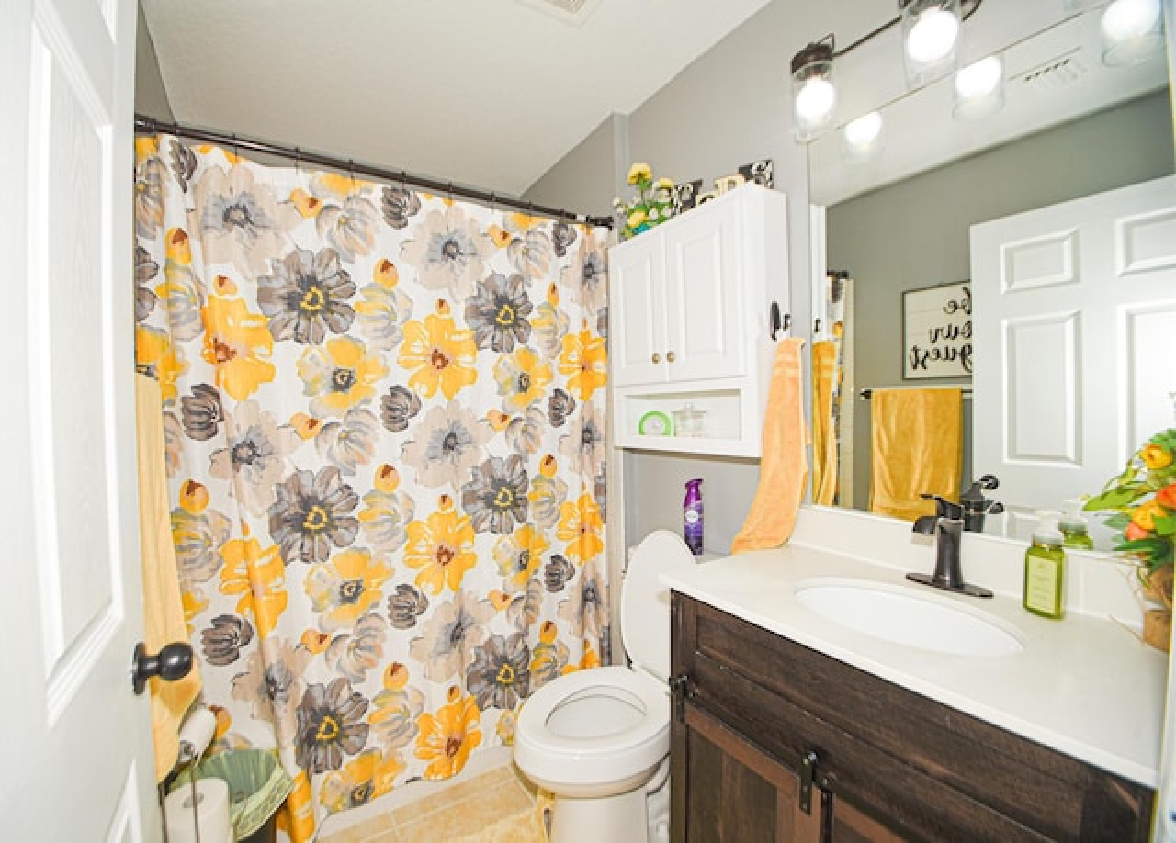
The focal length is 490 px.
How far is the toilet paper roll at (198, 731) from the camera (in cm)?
127.1
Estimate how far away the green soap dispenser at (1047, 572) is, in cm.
92.2
